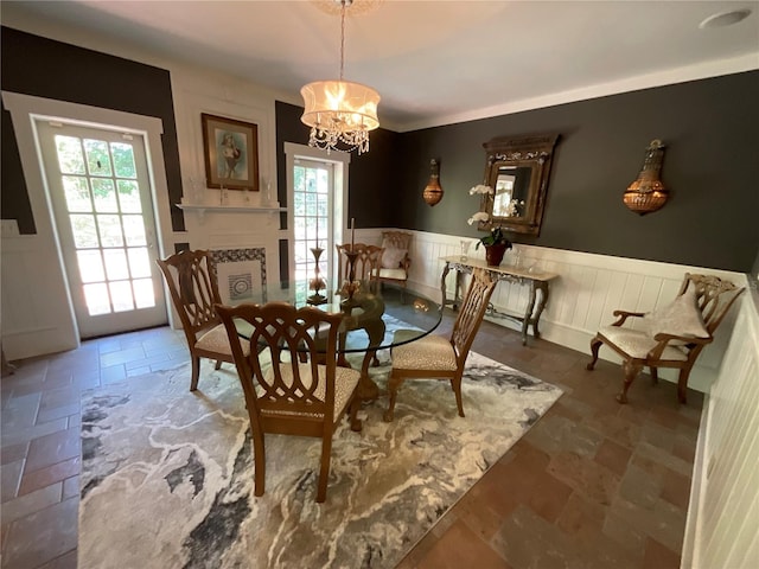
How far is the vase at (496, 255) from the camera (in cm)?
336.5
